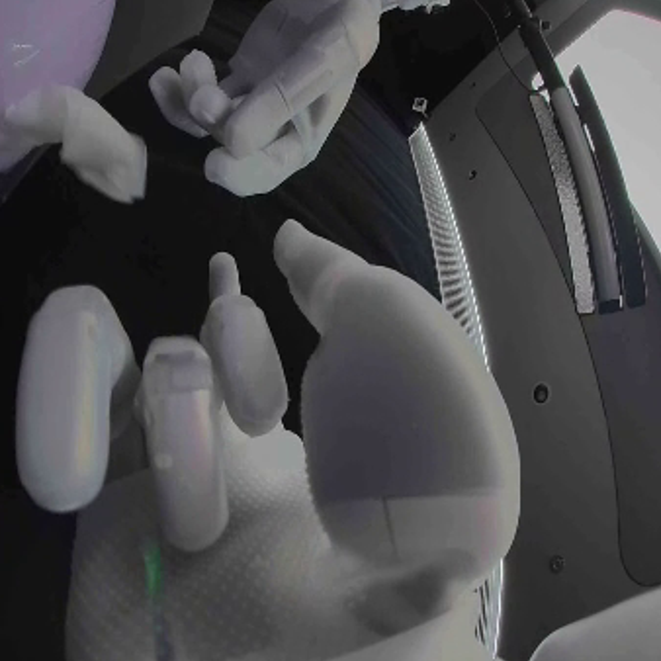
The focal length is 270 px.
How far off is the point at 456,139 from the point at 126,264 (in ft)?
8.258

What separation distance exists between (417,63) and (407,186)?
121.3cm

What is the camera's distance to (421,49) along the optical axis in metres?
1.934

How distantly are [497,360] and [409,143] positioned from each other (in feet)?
7.056

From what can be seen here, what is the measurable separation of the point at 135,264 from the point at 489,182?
2090 mm

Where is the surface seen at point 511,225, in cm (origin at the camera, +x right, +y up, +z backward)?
(115.4, 50.1, -141.2)

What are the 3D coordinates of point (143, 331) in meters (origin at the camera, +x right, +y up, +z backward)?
(-0.424, -0.007, -0.503)

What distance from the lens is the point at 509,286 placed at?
4.429 ft

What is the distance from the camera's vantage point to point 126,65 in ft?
0.819

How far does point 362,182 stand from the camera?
4.764ft

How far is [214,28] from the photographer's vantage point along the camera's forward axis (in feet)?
3.290

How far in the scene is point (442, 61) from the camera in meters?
1.975

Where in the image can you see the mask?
[81, 137]

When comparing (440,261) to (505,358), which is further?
(440,261)

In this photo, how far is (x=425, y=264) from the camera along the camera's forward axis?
67.22 inches

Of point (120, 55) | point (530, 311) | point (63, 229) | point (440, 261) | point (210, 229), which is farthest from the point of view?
point (440, 261)

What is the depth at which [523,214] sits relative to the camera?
4.450 feet

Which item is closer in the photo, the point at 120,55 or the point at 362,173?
the point at 120,55
